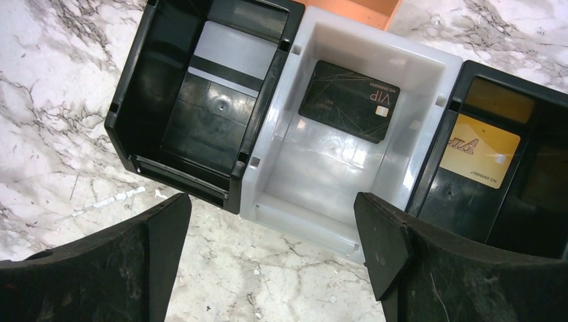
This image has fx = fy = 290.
Sweeping the gripper from the image's left edge toward its right edge, which object does it meet first, the silver-white card at (230, 50) or the gold credit card at (479, 151)?
Answer: the silver-white card
If a printer prints this photo starting from its top edge, which of the dark card at (349, 100) or the gold credit card at (479, 151) gets printed first?
Answer: the dark card
If the camera were level and pointing due north, would the gold credit card at (479, 151) be toward the west or east?
Answer: east
To push the dark card at (349, 100) away from the silver-white card at (230, 50), should I put my hand on the left or right side of the dark card at (349, 100), as seen from the camera?
Answer: left
